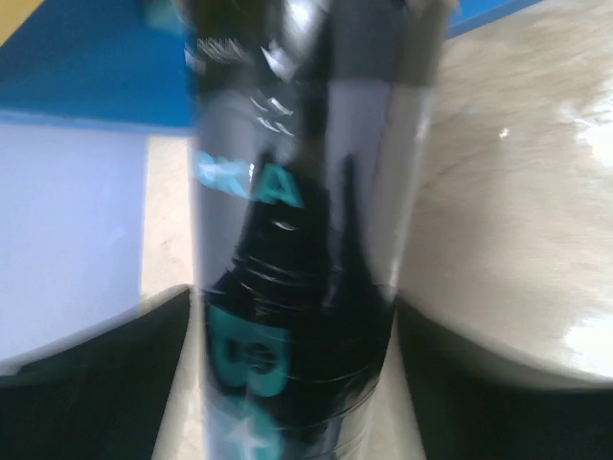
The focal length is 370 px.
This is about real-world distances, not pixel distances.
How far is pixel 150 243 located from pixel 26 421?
25.2cm

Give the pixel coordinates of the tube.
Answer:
[306, 192]

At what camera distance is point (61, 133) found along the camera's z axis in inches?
9.75

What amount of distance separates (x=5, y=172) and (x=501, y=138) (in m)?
0.281

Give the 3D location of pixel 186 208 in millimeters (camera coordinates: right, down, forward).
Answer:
(-92, -18, 272)

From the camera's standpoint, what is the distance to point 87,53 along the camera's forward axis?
0.571 ft

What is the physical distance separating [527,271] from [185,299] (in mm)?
144

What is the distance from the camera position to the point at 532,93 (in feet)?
0.498

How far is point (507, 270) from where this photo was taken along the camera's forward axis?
166 millimetres

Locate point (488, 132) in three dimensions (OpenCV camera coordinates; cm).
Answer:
(7.7, -4.4, 16.2)

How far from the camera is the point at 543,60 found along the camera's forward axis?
5.84 inches

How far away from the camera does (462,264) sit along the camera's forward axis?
0.176 meters

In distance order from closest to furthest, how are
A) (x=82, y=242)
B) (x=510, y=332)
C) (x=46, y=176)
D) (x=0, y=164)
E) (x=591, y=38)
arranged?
(x=591, y=38) → (x=510, y=332) → (x=0, y=164) → (x=46, y=176) → (x=82, y=242)

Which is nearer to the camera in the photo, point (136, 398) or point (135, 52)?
point (136, 398)

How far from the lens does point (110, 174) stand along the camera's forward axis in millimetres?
282

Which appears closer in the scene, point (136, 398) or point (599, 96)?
point (136, 398)

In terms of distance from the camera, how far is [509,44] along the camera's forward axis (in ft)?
0.504

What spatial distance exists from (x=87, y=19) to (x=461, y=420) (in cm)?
21.8
